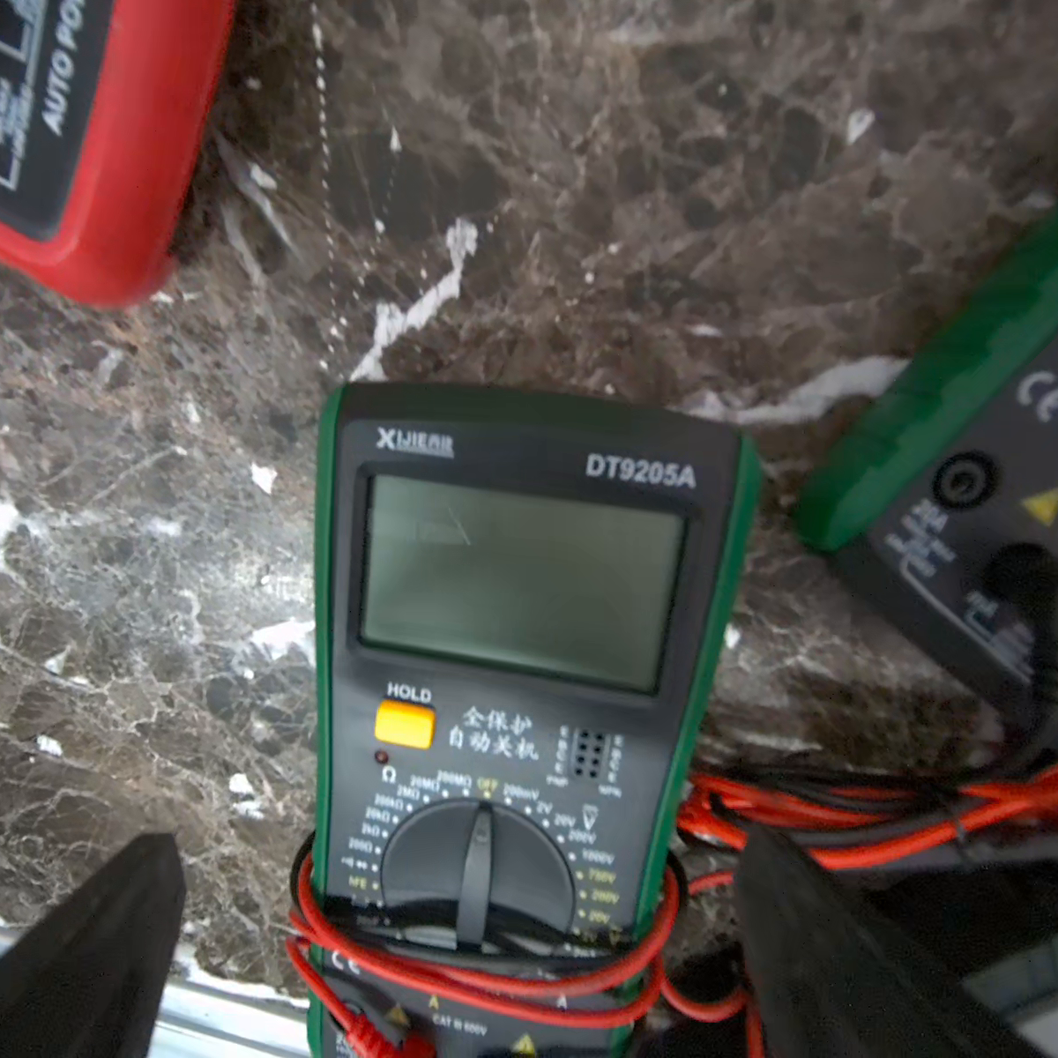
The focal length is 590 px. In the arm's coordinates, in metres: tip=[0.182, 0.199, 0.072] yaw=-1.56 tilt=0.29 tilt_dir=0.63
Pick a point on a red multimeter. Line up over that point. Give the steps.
Red multimeter: at (36, 115)
Where the gripper would land: (485, 749)
Offset right in the picture: about -0.081 m
Offset up in the picture: about 0.114 m
Picture right, in the arm's axes = (cos(yaw), sin(yaw)) = (cos(-1.56), sin(-1.56)) = (0.011, -1.000)
Picture up, in the arm's axes = (-sin(yaw), cos(yaw)) = (1.000, 0.011)
Move = offset right * picture right + offset up * picture up = -0.081 * (0.011, -1.000) + 0.114 * (1.000, 0.011) = (0.113, 0.082) m
Goal = tip + move = (0.182, 0.199) + (0.113, 0.082) = (0.295, 0.281) m
Distance to move = sqrt(0.113^2 + 0.082^2) = 0.140 m
Lined up already (within 0.02 m)? 0.140 >= 0.02, so no
